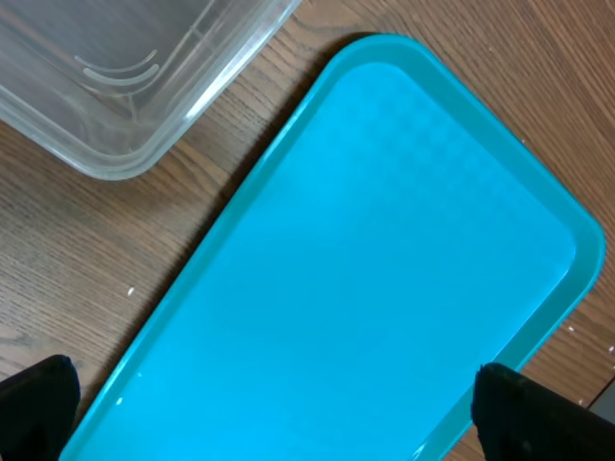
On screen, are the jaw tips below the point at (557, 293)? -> Yes.
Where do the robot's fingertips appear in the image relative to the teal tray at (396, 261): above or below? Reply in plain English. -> The robot's fingertips appear below the teal tray at (396, 261) in the image.
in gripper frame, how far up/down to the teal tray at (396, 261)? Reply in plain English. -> The up/down offset of the teal tray at (396, 261) from the tool axis, in the gripper's frame, is 86 millimetres down.
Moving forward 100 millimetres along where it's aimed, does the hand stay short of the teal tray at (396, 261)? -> Yes
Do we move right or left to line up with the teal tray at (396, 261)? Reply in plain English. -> Relative to the gripper, the teal tray at (396, 261) is on the right.
